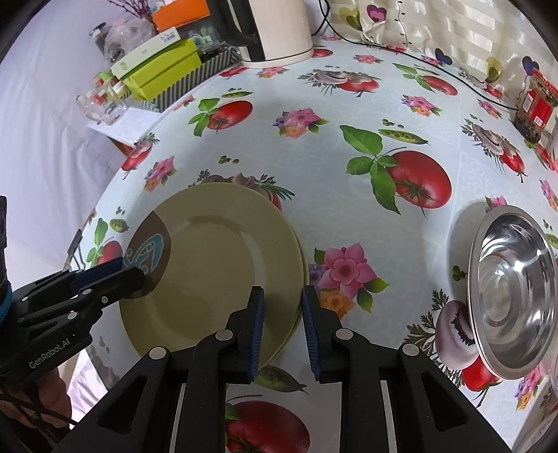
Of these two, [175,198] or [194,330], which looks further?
[175,198]

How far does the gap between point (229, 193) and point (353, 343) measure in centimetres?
11.9

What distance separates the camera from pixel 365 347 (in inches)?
2.56

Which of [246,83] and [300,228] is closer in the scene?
[300,228]

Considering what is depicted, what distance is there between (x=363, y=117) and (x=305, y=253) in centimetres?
17.2

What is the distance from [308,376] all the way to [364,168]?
0.175 meters

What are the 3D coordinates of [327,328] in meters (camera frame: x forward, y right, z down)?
(0.080, 0.020, 0.041)

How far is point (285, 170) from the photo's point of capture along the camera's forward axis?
0.200m

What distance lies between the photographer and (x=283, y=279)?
0.120 m

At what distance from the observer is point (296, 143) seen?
213mm

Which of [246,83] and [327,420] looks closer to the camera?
[327,420]

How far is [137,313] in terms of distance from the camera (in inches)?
5.15

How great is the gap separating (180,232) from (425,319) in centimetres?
18.9

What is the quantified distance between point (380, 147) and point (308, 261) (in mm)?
134

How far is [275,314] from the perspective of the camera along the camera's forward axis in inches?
4.60

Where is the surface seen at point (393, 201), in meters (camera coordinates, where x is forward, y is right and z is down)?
(0.163, 0.095, -0.021)

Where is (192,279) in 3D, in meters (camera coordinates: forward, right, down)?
(0.138, -0.059, 0.036)

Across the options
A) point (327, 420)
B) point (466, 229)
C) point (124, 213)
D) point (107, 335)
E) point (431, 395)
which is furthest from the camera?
point (124, 213)

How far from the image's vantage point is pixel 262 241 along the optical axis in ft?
0.432

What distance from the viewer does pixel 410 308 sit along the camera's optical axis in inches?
4.93

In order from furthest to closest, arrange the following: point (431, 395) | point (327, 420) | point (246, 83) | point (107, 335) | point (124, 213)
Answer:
point (246, 83), point (124, 213), point (107, 335), point (327, 420), point (431, 395)

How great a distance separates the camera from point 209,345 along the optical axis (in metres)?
0.068

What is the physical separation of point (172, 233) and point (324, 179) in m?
0.133
